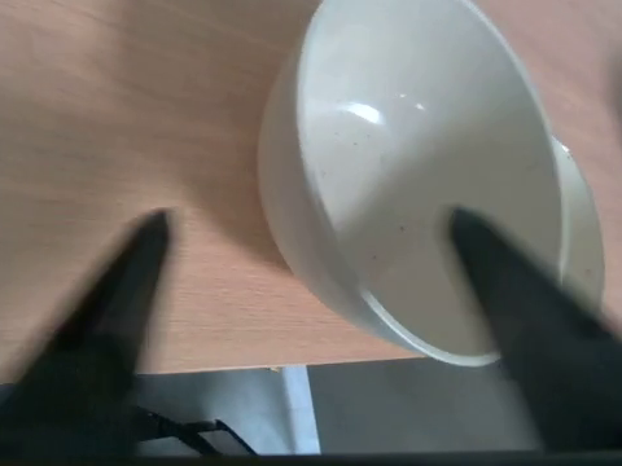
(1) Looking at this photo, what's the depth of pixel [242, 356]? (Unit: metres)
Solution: ~0.154 metres
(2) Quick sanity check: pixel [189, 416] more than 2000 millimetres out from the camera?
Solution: No
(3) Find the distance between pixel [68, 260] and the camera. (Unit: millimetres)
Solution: ~124 millimetres
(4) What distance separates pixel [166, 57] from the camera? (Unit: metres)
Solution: ~0.159 metres
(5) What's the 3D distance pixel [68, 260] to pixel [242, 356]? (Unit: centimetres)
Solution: ~6.9 centimetres
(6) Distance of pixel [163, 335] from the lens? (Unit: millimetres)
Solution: ~138 millimetres
